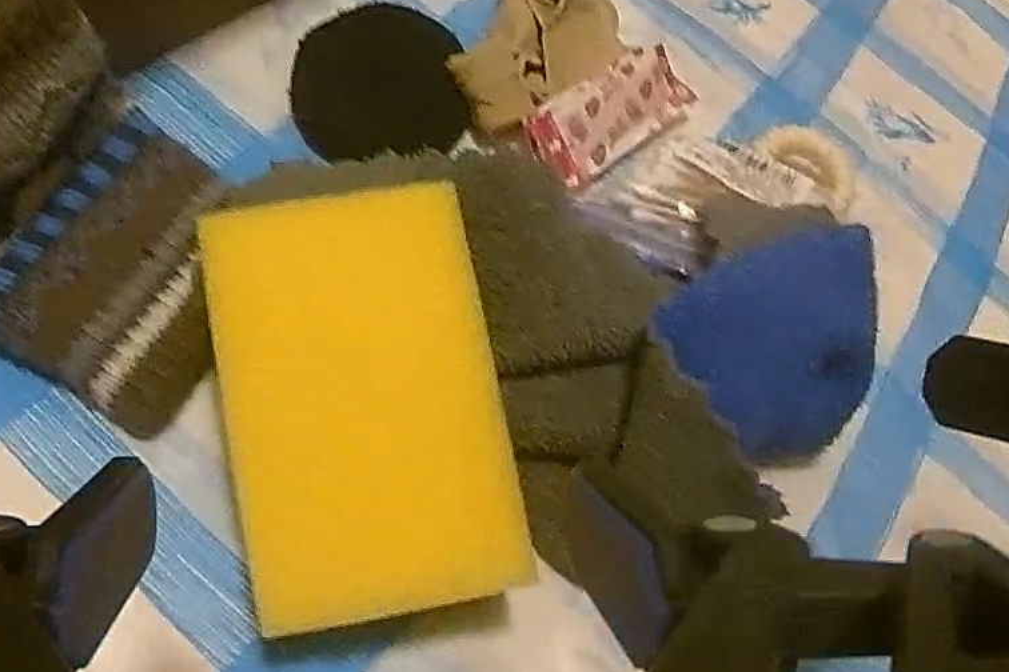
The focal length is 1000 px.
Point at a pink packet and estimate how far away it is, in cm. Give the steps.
Position in the image: (606, 110)
Endpoints: (586, 82), (634, 154)
Span in the image = √((634 - 586)² + (154 - 82)²) = 87 px
Actual span ≈ 3.5 cm
Distance from the camera = focal length · actual span / span in the image = 1000 · 3.5 / 87 = 40.2 cm
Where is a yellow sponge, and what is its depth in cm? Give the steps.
Position in the image: (359, 403)
Endpoints: (321, 193), (400, 618)
Span in the image = √((400 - 321)² + (618 - 193)²) = 432 px
Actual span ≈ 11.0 cm
Distance from the camera = focal length · actual span / span in the image = 1000 · 11.0 / 432 = 25.5 cm
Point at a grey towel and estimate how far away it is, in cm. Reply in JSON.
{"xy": [566, 270], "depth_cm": 28.8}
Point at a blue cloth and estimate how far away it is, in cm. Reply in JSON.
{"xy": [773, 343], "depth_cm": 27.9}
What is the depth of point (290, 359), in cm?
24.5
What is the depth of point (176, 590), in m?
0.25
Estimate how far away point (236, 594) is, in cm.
25.5
